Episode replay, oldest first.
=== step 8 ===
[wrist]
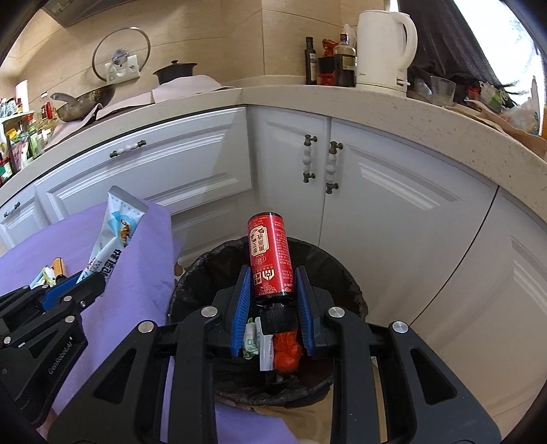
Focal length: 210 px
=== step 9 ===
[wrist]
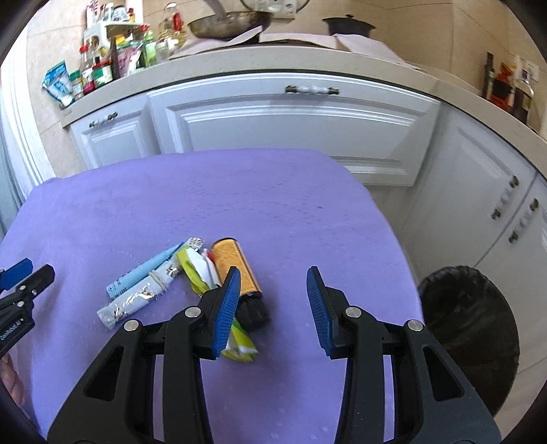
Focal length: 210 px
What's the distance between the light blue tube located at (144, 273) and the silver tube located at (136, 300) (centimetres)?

2.5

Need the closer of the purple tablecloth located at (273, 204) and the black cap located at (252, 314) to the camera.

black cap

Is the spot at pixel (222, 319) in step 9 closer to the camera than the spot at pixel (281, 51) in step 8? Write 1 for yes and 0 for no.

1

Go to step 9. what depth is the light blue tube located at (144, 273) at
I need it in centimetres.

14.4

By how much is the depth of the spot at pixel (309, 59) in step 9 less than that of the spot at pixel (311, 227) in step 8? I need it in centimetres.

22.6

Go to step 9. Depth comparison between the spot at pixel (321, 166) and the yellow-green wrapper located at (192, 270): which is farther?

spot at pixel (321, 166)

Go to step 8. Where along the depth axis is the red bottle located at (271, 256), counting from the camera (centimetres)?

11.4

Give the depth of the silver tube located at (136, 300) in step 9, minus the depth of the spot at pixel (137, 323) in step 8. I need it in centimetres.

-3.4

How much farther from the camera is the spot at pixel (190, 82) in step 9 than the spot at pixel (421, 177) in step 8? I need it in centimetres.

11.3

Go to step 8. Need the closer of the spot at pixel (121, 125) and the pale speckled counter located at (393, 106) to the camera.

pale speckled counter located at (393, 106)

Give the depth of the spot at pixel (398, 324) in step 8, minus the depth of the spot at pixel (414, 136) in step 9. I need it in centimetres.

-40.7

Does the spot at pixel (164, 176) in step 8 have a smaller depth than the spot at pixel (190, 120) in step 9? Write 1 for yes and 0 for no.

0

